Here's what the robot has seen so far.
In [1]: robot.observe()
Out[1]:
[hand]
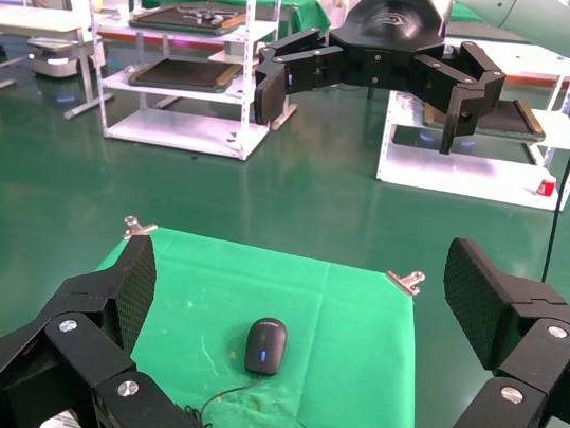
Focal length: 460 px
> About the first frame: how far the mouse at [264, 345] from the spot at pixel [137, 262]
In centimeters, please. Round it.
Roughly 57 centimeters
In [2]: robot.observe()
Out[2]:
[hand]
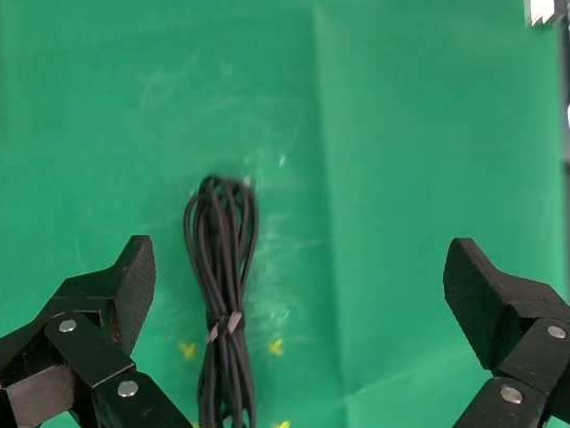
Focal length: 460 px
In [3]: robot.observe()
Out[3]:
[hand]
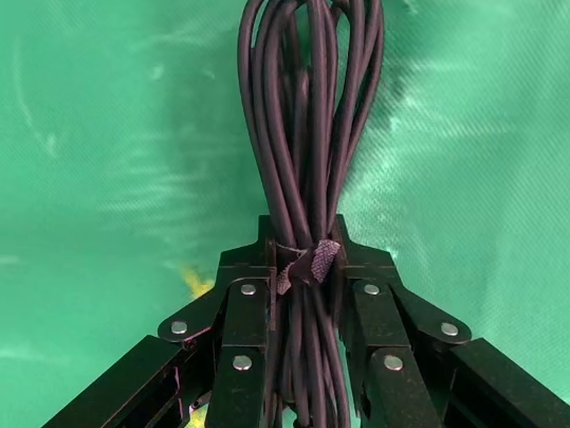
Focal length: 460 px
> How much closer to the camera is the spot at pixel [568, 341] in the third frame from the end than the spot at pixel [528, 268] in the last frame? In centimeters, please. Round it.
7 centimeters
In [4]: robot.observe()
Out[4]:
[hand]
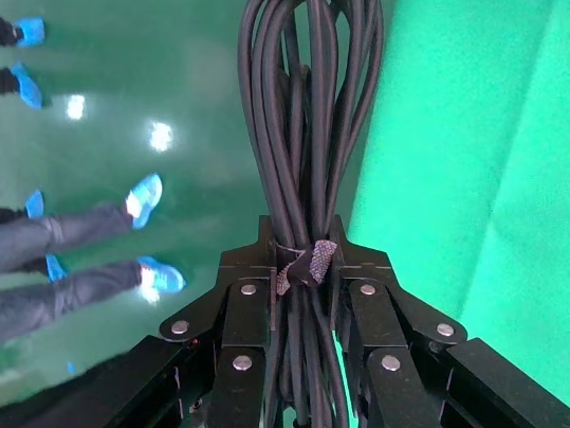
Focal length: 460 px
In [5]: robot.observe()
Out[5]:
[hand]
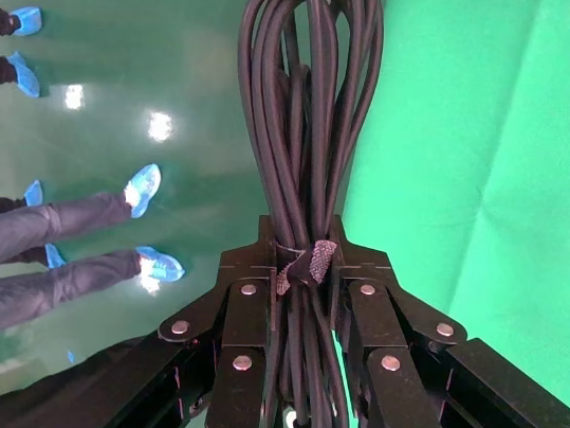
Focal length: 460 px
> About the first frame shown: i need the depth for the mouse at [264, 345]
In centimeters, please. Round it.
Roughly 68 centimeters
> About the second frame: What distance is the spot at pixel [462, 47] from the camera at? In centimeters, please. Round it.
Roughly 28 centimeters
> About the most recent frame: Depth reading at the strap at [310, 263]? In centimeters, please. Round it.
Roughly 15 centimeters
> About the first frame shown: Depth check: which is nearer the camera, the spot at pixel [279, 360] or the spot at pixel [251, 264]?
The spot at pixel [279, 360]
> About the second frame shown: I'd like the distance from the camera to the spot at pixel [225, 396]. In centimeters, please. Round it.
Roughly 29 centimeters
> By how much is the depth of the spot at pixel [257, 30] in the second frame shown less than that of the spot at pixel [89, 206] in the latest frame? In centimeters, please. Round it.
121 centimeters
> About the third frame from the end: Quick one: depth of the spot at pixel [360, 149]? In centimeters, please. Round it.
Roughly 16 centimeters
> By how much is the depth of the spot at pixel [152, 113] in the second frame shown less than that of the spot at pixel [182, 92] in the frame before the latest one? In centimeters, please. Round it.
113 centimeters
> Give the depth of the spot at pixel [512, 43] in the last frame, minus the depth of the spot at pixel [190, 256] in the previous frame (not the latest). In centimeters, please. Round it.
-122 centimeters
